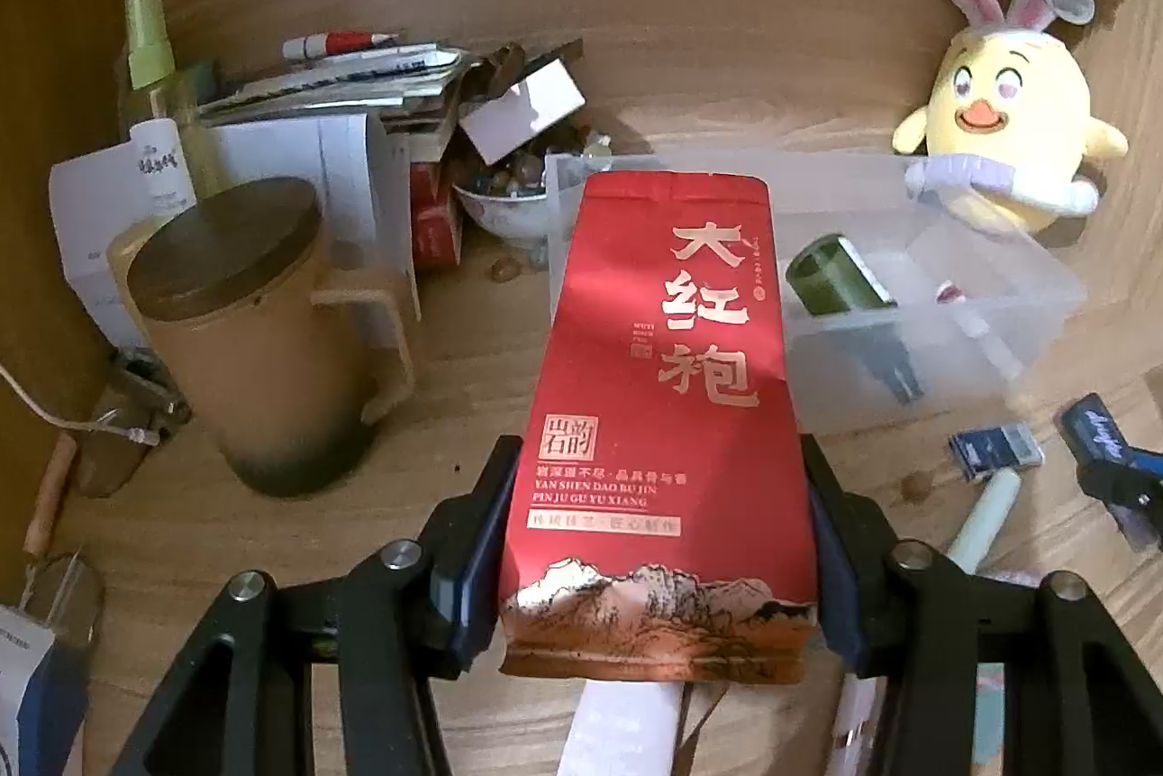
Looking through the camera, the pink tube at (x=609, y=762) is about 0.120 m away.
The direct distance between the pink tube at (x=609, y=762) and the red tea pouch at (x=658, y=411) works out to 0.113 m.
The red tea pouch at (x=658, y=411) is approximately 0.052 m in width.
From the lens, the desk at (x=388, y=474) is about 0.218 m away.
